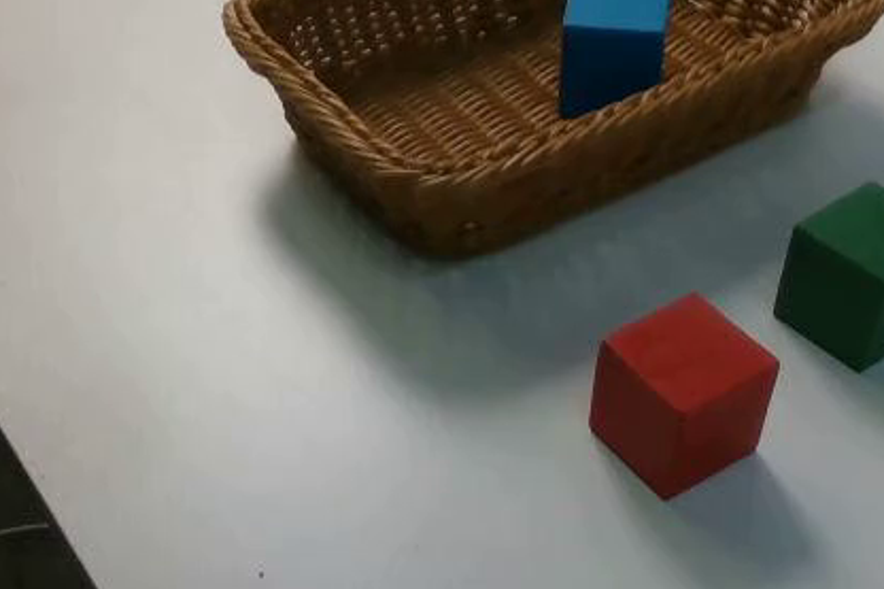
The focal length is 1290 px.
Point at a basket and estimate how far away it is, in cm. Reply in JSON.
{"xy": [406, 52], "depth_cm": 70.4}
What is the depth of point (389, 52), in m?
0.699
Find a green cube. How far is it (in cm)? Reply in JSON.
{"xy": [870, 260], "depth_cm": 53.2}
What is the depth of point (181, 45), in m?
0.740
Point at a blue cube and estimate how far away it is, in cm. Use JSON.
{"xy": [615, 11], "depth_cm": 63.6}
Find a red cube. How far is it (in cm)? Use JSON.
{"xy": [685, 381], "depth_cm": 48.6}
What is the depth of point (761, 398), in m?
0.501
